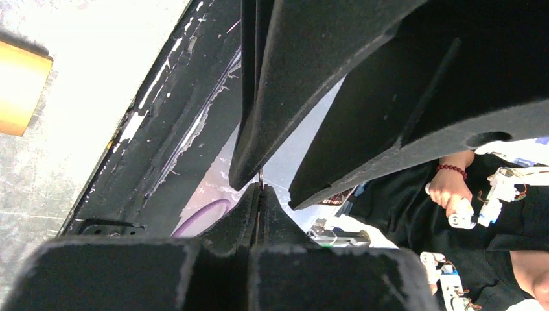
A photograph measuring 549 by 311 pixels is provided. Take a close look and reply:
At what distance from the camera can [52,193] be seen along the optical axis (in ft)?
0.873

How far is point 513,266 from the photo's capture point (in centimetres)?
71.4

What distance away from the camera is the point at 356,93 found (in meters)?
0.098

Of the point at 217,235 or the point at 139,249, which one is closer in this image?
the point at 139,249

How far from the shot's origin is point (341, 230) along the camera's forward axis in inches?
33.13

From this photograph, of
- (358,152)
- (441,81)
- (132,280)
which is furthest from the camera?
(358,152)

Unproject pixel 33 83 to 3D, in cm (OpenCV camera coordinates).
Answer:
(-17.3, -5.2, 19.9)

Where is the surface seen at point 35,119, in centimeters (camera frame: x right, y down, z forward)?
(-19.5, -3.0, 22.5)

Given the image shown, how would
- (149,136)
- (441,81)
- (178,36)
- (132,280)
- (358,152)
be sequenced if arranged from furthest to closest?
(149,136) > (178,36) > (358,152) > (441,81) > (132,280)

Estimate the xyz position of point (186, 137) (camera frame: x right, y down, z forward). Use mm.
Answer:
(-100, -20, 320)

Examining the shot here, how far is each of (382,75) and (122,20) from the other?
8.86 inches

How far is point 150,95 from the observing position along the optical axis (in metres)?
0.272

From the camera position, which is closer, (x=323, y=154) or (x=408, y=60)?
(x=408, y=60)

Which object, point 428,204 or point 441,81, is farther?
point 428,204

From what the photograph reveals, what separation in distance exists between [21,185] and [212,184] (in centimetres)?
19.9

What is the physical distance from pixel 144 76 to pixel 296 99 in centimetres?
23.7

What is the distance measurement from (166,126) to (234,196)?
16.5 centimetres

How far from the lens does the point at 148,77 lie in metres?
0.262

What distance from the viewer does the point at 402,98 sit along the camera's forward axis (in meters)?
0.076

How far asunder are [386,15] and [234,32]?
0.273 meters

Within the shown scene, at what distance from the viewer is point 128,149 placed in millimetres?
288

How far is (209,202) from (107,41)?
24.3cm

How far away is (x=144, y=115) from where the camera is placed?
0.279m
